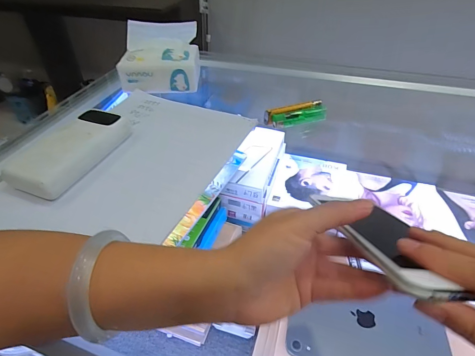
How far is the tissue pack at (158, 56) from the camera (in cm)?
50.4
